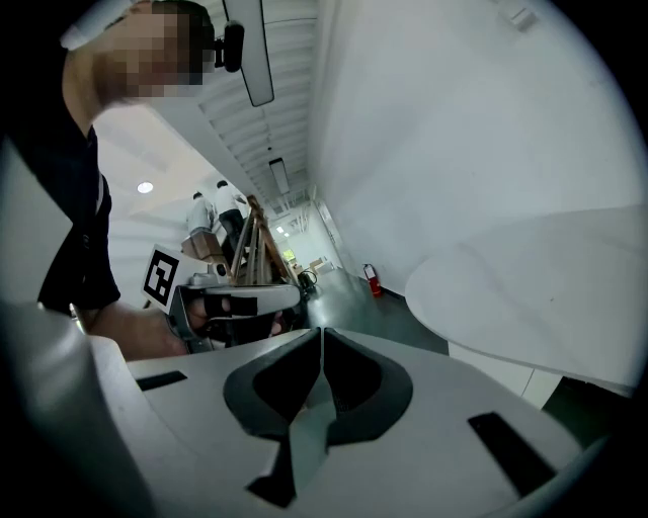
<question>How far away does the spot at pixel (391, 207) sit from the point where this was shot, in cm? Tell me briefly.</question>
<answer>The depth of the spot at pixel (391, 207) is 107.4 cm.</answer>
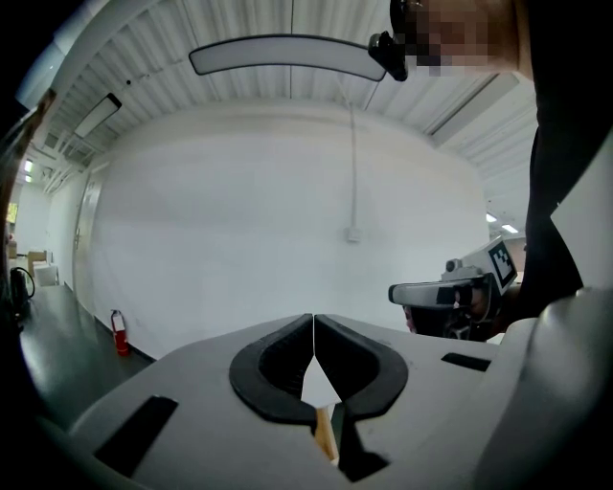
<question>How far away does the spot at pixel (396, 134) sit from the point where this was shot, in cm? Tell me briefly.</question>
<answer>The depth of the spot at pixel (396, 134) is 99.5 cm.</answer>
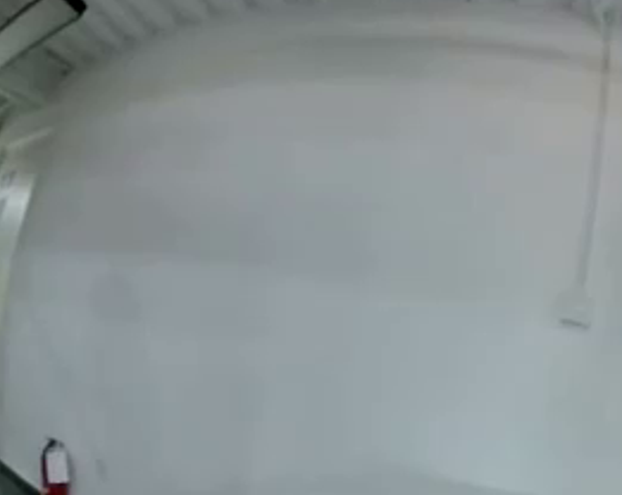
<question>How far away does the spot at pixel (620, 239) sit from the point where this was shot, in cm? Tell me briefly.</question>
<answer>The depth of the spot at pixel (620, 239) is 81.2 cm.</answer>
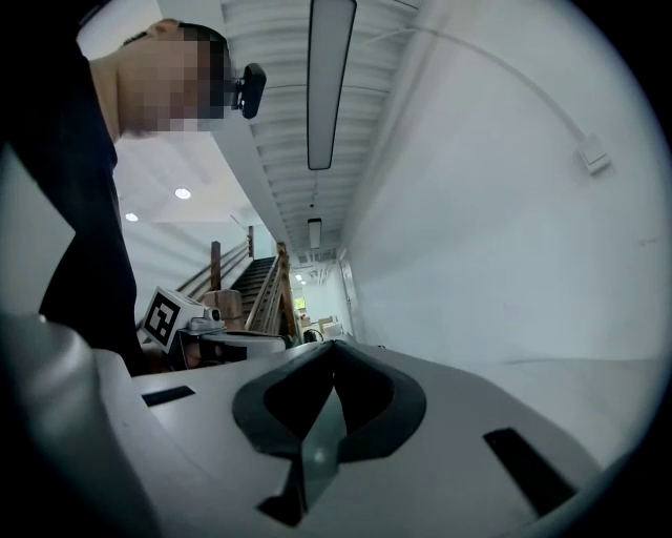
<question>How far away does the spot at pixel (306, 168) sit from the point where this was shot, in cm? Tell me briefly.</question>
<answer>The depth of the spot at pixel (306, 168) is 153.2 cm.</answer>
